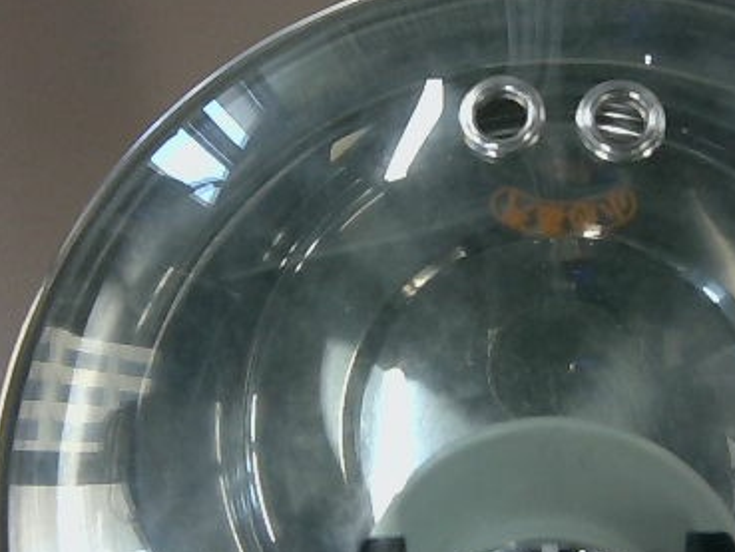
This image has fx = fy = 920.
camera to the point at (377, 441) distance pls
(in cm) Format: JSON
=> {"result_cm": 25.4}
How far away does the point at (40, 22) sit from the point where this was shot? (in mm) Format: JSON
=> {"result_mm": 346}
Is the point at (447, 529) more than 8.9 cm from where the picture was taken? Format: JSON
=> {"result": true}
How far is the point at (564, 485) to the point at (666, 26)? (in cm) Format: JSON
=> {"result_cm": 9.7}
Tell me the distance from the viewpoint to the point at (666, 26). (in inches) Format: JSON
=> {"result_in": 7.2}
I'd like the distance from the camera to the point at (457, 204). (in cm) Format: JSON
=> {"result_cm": 23.3}
